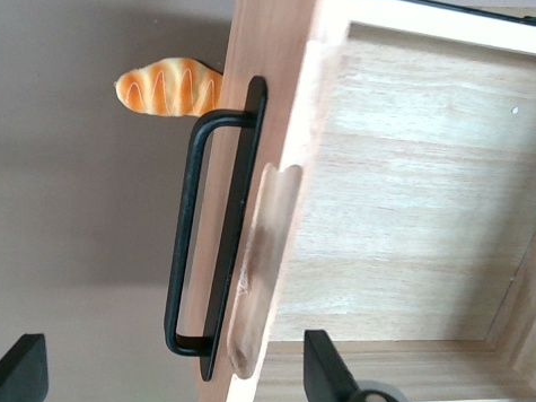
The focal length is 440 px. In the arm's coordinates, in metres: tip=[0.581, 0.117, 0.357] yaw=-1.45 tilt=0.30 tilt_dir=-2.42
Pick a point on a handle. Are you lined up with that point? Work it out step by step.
Handle: pixel (184, 226)
Where the gripper would land: (138, 105)
Offset right in the image ≈ 0.016 m
Offset up in the image ≈ -0.015 m
Image right, in the arm's axes = (cos(yaw), sin(yaw)) = (cos(-1.45), sin(-1.45)) = (0.121, -0.993)
Image up, in the arm's axes = (-sin(yaw), cos(yaw)) = (0.993, 0.121)
Move = offset right × image right + offset up × image up = 0.016 × (0.121, -0.993) + (-0.015) × (0.993, 0.121) = (-0.013, -0.018) m
Goal = tip + move = (0.581, 0.117) + (-0.013, -0.018) = (0.568, 0.099) m
Distance to move = √((-0.013)² + (-0.018)²) = 0.022 m
Lined up (within 0.02 m)? 0.022 ≥ 0.02, so no
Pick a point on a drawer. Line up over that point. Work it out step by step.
Drawer: pixel (405, 206)
Where the gripper would land: (138, 105)
Offset right in the image ≈ 0.201 m
Offset up in the image ≈ -0.047 m
Image right, in the arm's axes = (cos(yaw), sin(yaw)) = (cos(-1.45), sin(-1.45)) = (0.121, -0.993)
Image up, in the arm's axes = (-sin(yaw), cos(yaw)) = (0.993, 0.121)
Move = offset right × image right + offset up × image up = 0.201 × (0.121, -0.993) + (-0.047) × (0.993, 0.121) = (-0.022, -0.205) m
Goal = tip + move = (0.581, 0.117) + (-0.022, -0.205) = (0.559, -0.088) m
Distance to move = √((-0.022)² + (-0.205)²) = 0.206 m
Lined up to begin with (within 0.02 m)? 0.206 ≥ 0.02, so no
